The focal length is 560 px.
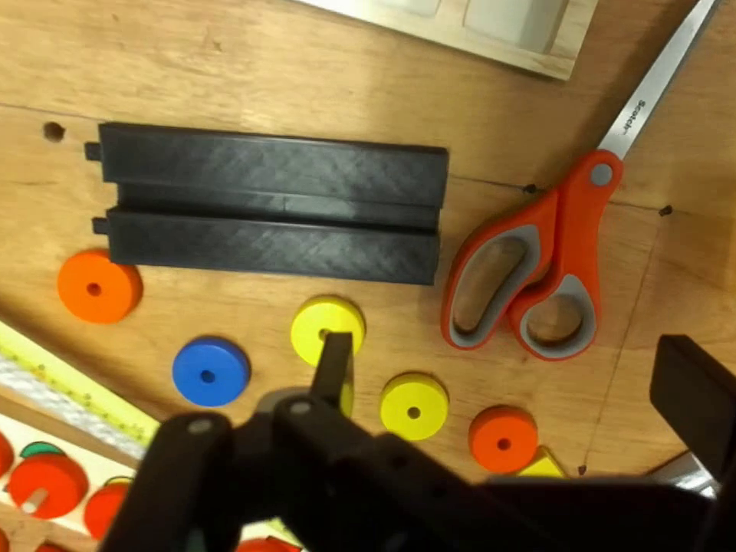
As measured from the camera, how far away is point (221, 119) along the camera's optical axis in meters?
0.261

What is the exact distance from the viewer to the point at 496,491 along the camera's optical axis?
0.091m

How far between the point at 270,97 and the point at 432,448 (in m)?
0.203

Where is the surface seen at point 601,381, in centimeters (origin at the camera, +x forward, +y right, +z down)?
(29.7, 12.6, 5.7)

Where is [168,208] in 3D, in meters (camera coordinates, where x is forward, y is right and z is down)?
(0.266, -0.092, -0.031)

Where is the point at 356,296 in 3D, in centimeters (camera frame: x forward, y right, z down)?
(28.6, -0.5, 1.0)

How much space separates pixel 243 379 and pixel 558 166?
0.621ft

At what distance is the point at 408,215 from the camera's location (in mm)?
264

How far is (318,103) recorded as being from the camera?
0.842ft

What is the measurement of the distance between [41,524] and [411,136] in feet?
1.007

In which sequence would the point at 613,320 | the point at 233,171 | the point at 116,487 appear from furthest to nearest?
the point at 116,487, the point at 613,320, the point at 233,171

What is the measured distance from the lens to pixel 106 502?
1.005ft

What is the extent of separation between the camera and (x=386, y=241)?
263mm

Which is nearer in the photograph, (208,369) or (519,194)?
(519,194)

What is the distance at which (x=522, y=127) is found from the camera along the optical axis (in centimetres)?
25.6

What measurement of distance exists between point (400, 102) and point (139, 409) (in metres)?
0.198

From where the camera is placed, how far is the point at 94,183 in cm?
27.3

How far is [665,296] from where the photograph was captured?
280 millimetres

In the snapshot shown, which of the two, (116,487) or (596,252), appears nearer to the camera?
(596,252)

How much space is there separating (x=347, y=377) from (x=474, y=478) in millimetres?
216

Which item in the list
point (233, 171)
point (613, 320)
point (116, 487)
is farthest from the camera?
point (116, 487)

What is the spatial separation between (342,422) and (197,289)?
7.71 inches

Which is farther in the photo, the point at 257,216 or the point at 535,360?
the point at 535,360
